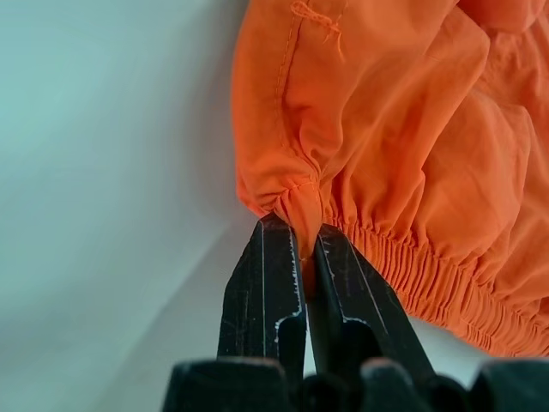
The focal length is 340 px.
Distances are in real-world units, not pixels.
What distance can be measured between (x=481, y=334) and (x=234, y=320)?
0.128 metres

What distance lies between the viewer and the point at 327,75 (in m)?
0.089

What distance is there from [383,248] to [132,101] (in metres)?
0.090

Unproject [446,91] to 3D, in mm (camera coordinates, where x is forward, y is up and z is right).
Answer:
(118, 40, 62)

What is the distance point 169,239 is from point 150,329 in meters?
0.030

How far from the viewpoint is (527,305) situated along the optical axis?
0.498ft

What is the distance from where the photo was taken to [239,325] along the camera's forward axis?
0.059 m

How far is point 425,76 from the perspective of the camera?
0.110 m

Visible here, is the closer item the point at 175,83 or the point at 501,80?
the point at 175,83

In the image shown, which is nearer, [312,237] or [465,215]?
[312,237]

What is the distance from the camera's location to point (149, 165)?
100mm

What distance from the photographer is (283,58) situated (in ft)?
0.282

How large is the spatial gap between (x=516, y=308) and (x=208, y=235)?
139 mm

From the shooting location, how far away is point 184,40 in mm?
98

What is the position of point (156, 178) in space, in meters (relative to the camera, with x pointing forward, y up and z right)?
(0.102, 0.008, -0.034)

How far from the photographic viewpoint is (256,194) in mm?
87

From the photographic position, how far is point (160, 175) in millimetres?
102

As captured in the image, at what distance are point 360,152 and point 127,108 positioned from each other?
0.070 meters

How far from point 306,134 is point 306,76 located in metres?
0.015

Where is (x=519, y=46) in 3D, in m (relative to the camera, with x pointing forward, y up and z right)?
(0.150, 0.071, 0.111)

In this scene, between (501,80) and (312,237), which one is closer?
(312,237)
